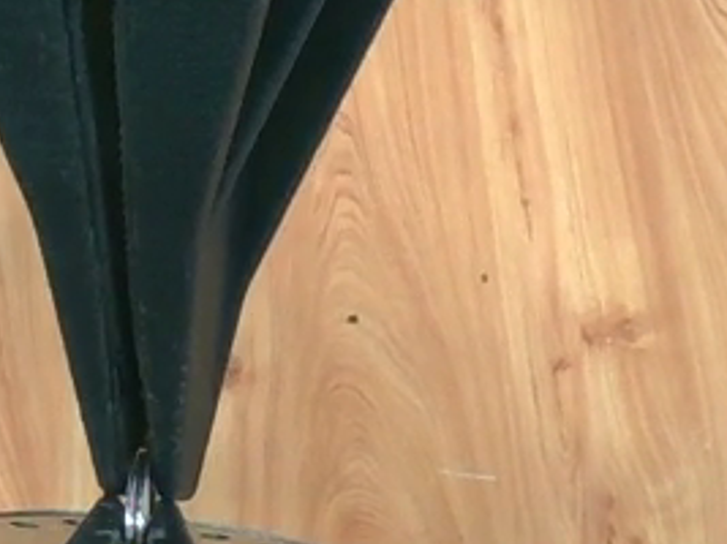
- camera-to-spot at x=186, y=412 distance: 13 centimeters
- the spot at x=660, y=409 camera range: 51 centimeters
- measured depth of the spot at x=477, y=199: 53 centimeters
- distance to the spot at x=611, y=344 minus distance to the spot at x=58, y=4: 41 centimeters
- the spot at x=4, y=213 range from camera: 47 centimeters
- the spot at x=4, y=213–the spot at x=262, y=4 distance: 38 centimeters
